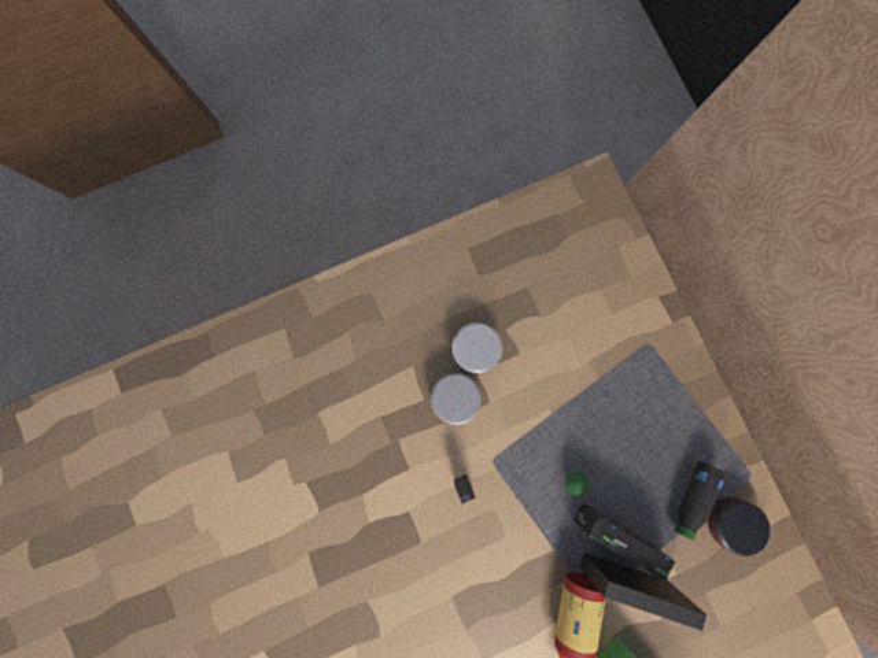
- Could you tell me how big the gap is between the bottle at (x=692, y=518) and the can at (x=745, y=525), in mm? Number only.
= 13
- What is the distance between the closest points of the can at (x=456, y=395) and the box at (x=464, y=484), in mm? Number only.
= 86
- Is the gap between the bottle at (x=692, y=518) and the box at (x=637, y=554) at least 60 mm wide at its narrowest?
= no
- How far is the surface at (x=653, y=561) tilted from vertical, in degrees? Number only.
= 89
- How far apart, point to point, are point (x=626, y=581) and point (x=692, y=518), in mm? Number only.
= 155
